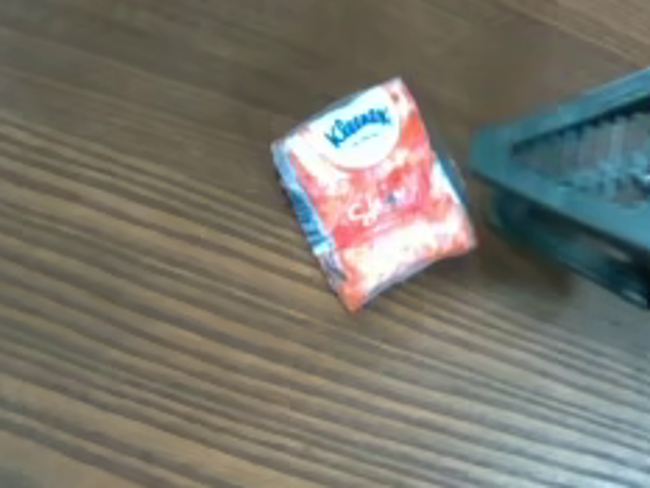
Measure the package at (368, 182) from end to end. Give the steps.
Actual size ≈ 6.8 cm
Edges: (329, 107), (416, 273)
Apparent size = √((416 - 329)² + (273 - 107)²) = 187 px
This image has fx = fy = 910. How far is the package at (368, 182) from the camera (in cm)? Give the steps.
Distance from the camera = focal length × actual size / apparent size = 910 × 6.8 / 187 = 33.1 cm
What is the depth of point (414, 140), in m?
0.332
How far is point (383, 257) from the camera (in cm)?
33.4
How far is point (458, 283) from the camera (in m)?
0.372
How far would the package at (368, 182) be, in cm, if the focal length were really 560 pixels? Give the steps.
Distance from the camera = focal length × actual size / apparent size = 560 × 6.8 / 187 = 20.4 cm
